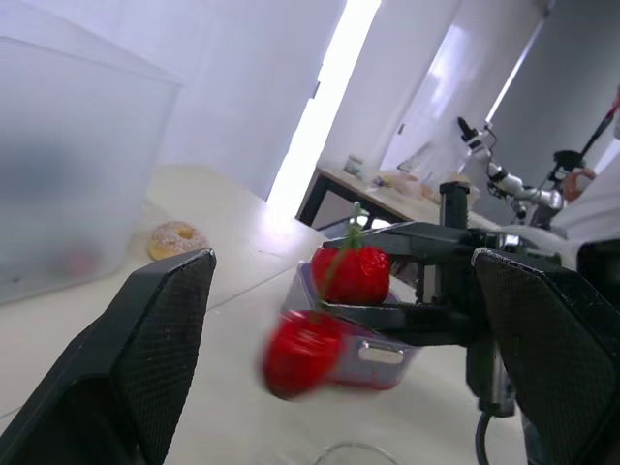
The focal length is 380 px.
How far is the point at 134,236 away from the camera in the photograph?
508 mm

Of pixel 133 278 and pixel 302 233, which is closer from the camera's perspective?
pixel 133 278

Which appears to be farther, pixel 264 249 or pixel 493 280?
pixel 264 249

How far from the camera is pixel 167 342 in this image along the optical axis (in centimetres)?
7.0

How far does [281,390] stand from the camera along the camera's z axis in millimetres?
116

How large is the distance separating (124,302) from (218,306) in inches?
15.65

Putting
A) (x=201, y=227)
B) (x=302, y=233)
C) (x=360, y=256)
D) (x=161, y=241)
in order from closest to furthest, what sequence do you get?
(x=360, y=256) → (x=161, y=241) → (x=201, y=227) → (x=302, y=233)

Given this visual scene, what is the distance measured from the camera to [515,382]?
80 millimetres

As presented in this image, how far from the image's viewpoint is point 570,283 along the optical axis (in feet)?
0.229

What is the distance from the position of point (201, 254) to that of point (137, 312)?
0.031 meters

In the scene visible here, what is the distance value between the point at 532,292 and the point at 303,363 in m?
0.066

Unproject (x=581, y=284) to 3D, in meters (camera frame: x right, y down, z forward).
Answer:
(0.050, 0.010, 0.070)

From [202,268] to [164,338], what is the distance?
2.6 centimetres

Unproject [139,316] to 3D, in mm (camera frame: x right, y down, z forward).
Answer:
(-28, 14, 63)

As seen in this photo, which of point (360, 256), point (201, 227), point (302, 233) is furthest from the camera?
point (302, 233)

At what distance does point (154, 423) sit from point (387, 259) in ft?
0.314

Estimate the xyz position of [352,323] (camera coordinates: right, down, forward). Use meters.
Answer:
(0.014, 0.032, 0.132)

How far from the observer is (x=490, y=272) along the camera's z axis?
9.5 cm

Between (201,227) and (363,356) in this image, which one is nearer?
(363,356)

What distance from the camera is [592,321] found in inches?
2.42

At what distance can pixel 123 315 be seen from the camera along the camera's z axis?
63 mm

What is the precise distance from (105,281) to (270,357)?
14.31 inches

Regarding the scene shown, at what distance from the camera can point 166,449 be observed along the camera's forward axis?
0.068 meters
